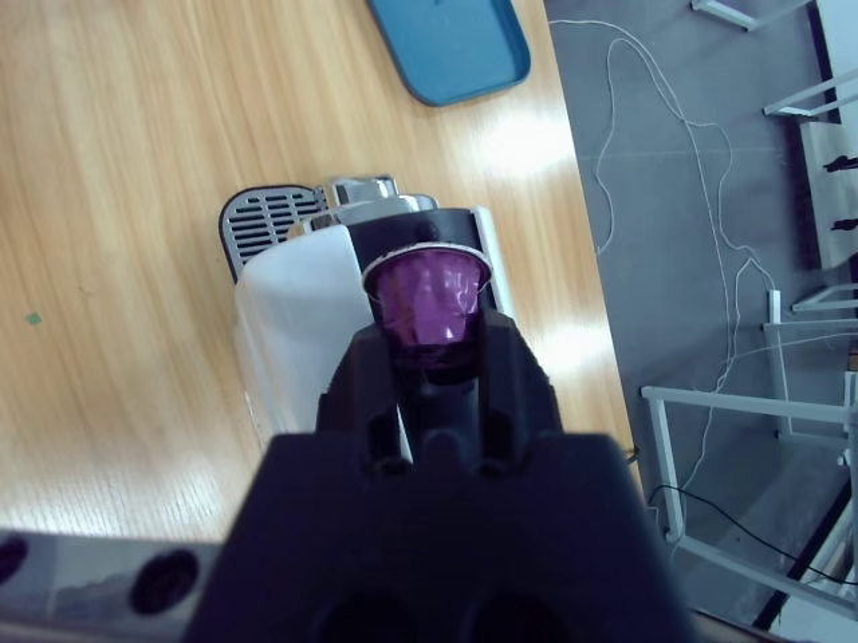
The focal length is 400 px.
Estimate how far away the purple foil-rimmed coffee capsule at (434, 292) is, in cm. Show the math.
Real span ≈ 3.2 cm
Endpoints: (412, 246), (460, 343)
Span in pixels = sqrt((460 - 412)^2 + (343 - 246)^2) = 108 px
Depth = focal length * real span / span in pixels = 400 * 3.2 / 108 = 11.9 cm
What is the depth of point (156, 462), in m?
0.270
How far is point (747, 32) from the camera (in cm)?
223.1
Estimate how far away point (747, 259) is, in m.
2.154
